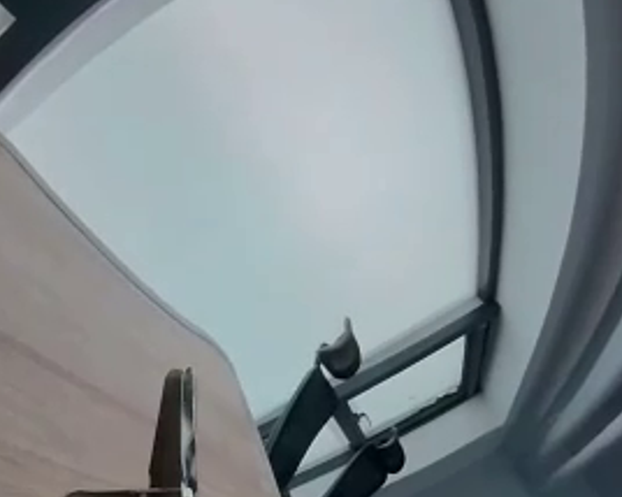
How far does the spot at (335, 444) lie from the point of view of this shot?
214.7 centimeters.
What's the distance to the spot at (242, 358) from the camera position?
134.2 centimeters.
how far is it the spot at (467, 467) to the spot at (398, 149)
289.2 centimeters.
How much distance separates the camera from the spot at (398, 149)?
114.5 centimeters.
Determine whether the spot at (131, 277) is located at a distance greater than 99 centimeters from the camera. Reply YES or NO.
NO.
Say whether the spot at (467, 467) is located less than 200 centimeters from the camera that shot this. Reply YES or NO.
NO.
